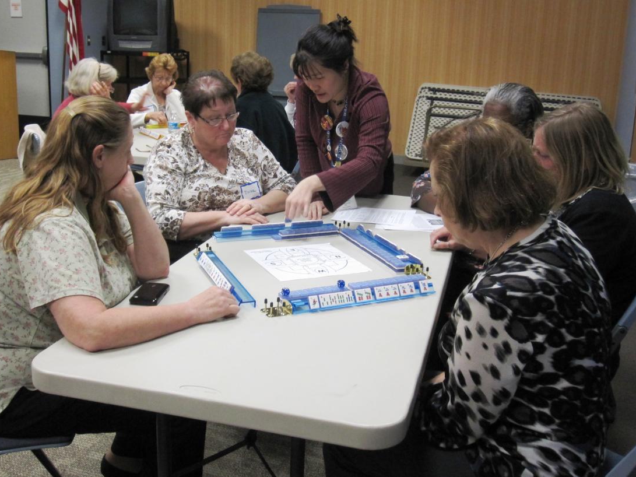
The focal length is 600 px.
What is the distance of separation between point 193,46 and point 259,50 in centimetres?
101

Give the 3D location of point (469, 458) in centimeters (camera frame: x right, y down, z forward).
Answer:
(28, 41, 113)

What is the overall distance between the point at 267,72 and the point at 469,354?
284cm

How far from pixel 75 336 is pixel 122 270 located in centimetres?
35

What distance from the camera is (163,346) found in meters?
1.17

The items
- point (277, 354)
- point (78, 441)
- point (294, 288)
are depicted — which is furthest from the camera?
point (78, 441)

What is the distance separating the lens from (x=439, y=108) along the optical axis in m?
6.58

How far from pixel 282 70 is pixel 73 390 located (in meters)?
6.07

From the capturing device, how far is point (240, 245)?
185cm

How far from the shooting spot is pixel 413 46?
6.65 m

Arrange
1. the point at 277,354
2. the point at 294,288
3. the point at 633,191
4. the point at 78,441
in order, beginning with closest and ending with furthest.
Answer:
the point at 277,354, the point at 294,288, the point at 78,441, the point at 633,191

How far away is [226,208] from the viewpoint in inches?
90.8

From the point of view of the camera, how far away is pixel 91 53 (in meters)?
7.25

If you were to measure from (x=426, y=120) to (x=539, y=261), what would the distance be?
5.78 meters

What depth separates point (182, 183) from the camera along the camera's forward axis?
7.31 feet

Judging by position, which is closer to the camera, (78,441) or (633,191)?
(78,441)

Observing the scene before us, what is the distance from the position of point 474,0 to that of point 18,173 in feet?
16.8

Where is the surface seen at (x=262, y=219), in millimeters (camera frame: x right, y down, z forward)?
(-199, -68, 2155)

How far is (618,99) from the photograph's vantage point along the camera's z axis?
6.16m

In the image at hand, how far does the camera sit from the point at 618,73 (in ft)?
20.3

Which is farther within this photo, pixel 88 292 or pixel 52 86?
pixel 52 86

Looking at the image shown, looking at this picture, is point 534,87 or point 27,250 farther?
point 534,87

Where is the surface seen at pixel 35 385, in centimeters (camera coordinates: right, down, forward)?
(-52, 27, 110)
